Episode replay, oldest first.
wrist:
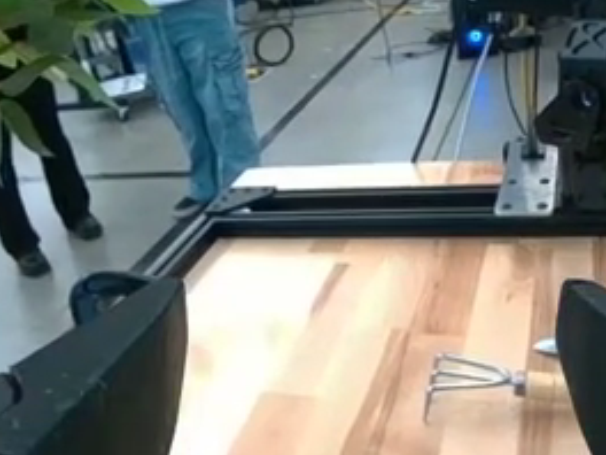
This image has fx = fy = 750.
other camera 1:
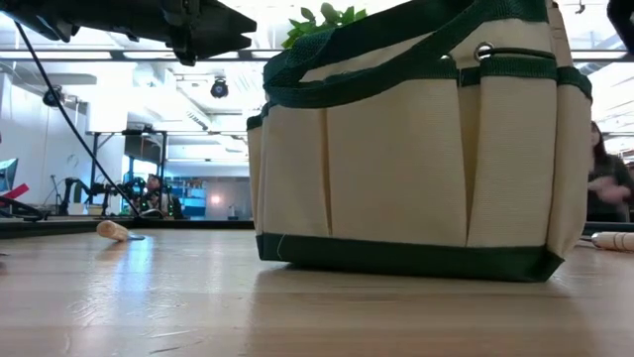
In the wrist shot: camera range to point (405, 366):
53 centimetres
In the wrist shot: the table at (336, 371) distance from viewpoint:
54 centimetres
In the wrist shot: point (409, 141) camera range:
310 centimetres
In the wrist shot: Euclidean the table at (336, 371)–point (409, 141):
264 centimetres
